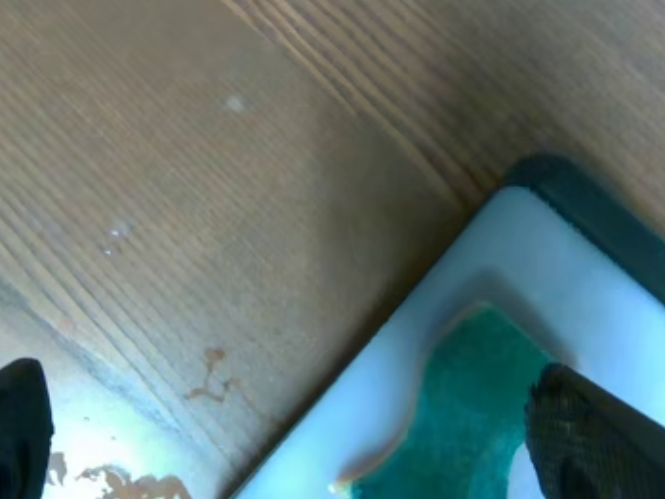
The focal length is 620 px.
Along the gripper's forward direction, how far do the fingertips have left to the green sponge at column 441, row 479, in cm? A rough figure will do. 12
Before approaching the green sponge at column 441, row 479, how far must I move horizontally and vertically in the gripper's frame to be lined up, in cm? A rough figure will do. 7 right, then 17 down
